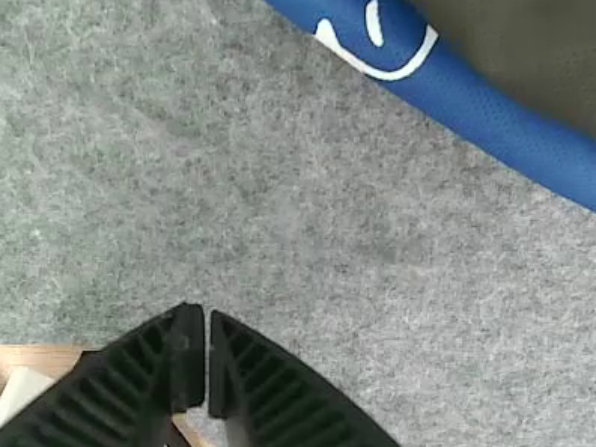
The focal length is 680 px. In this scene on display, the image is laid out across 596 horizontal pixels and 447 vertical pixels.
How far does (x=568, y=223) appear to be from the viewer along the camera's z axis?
9.19 inches

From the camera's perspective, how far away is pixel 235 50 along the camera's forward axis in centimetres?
20.1

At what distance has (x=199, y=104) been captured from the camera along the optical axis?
0.675 ft

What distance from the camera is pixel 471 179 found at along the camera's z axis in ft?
0.735

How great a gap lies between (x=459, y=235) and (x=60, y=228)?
13.2cm

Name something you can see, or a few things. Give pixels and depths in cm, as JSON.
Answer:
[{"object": "blue shirt", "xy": [479, 101], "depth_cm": 15.8}]

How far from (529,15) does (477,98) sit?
2.6 centimetres

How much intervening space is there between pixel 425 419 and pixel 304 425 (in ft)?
0.563

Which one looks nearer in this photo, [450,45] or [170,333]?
[170,333]

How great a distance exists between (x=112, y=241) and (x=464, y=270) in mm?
120

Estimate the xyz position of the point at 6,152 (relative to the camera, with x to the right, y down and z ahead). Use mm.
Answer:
(-91, -22, 206)

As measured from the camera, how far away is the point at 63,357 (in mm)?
236

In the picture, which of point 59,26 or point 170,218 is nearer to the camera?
point 59,26

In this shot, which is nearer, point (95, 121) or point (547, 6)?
point (547, 6)

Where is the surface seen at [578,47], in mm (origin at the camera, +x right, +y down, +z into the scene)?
(53, -34, 133)

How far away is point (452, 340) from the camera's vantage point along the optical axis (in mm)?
248

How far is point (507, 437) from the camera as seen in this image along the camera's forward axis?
26.7cm

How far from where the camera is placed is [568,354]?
0.834 ft
